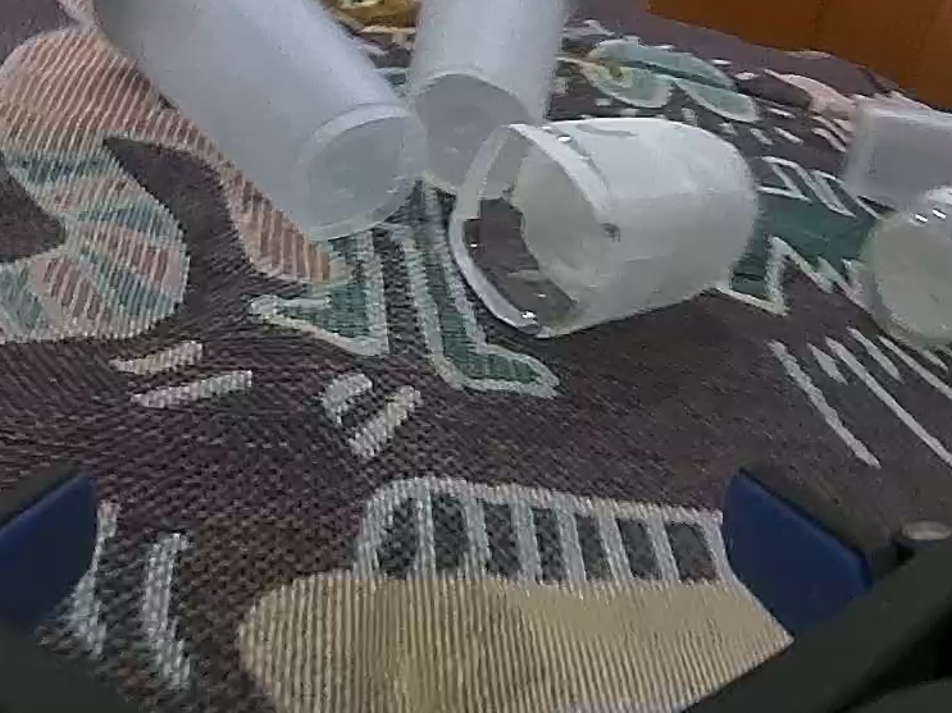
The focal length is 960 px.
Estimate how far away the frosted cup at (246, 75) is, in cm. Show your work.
Actual size ~ 6.4 cm
Opposite edges: (196, 126), (318, 5)
Size in the image = sqrt((318 - 196)**2 + (126 - 5)**2) = 172 px
Depth = focal length * actual size / size in the image = 960 * 6.4 / 172 = 35.7 cm
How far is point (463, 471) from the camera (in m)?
0.26
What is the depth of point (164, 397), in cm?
25.3
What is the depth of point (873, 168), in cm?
48.4
